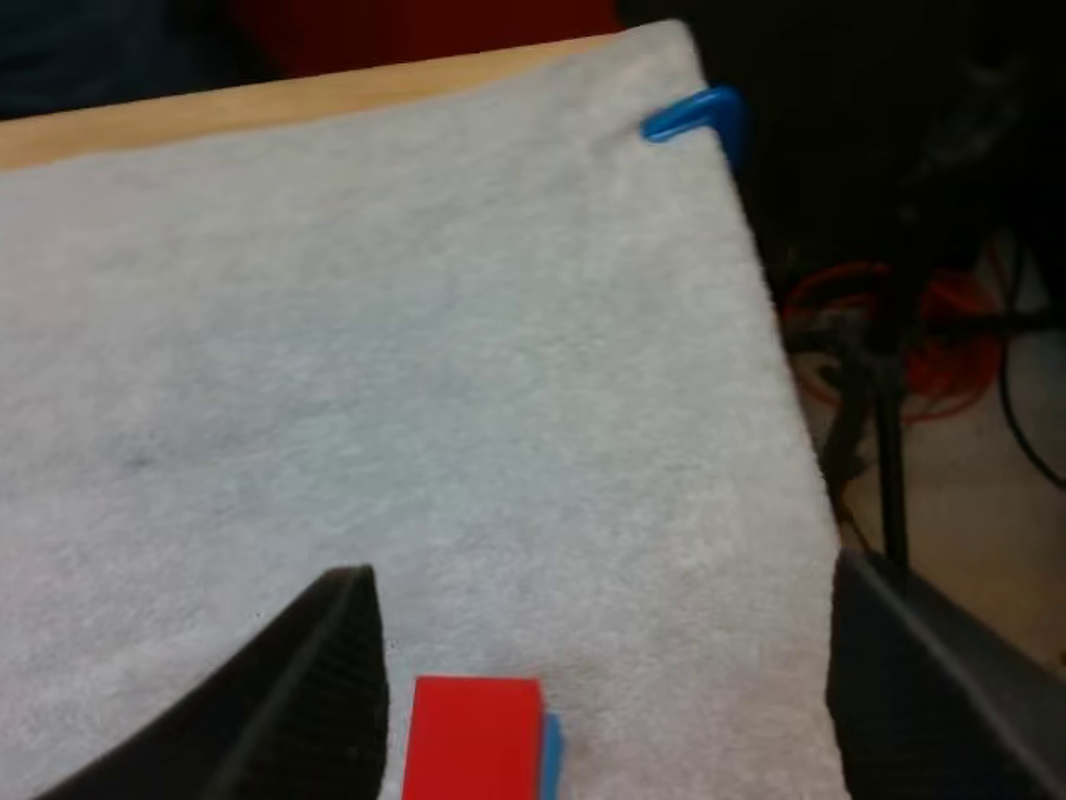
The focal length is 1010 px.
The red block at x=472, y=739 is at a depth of thirty-two centimetres.
